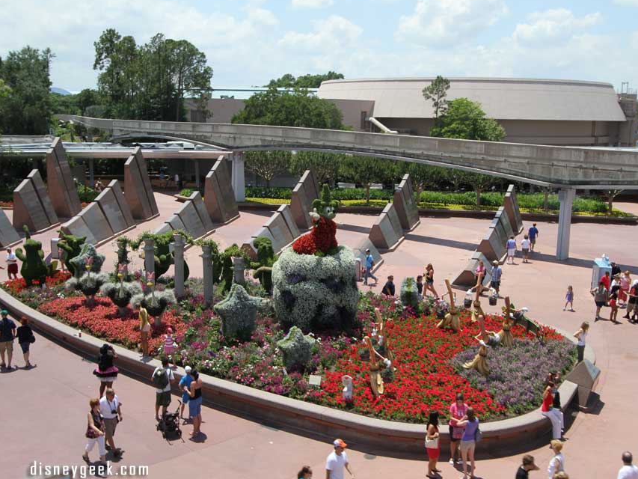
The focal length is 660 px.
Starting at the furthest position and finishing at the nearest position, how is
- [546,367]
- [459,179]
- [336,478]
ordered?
[459,179]
[546,367]
[336,478]

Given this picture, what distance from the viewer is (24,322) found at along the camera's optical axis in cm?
1505

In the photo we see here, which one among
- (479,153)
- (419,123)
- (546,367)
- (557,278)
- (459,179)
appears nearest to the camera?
(546,367)

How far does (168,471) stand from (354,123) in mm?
65701

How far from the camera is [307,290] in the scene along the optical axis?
1624cm

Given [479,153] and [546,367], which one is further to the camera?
[479,153]

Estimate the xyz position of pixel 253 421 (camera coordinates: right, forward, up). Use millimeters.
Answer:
(-1270, 12873, -3560)

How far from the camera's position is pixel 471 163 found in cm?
3123

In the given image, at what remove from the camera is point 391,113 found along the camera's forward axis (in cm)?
7263

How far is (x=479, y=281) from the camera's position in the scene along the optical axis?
62.0ft

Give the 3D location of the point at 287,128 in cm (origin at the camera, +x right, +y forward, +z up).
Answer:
(-193, 4064, 684)

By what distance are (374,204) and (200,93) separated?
33.2m

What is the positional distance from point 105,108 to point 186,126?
102 feet

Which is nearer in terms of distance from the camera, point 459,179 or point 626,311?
point 626,311

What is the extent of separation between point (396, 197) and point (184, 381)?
859 inches

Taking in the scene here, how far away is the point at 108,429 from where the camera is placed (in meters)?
11.1

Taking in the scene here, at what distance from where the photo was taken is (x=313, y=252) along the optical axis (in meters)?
16.6

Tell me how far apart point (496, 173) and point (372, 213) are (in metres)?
12.1

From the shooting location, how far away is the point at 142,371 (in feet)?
49.2

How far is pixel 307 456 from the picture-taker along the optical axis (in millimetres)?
11511

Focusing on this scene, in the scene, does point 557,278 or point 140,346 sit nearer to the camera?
point 140,346

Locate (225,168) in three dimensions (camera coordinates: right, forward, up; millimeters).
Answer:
(-4991, 35337, 3818)

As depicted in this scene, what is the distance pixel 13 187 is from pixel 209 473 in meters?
36.5
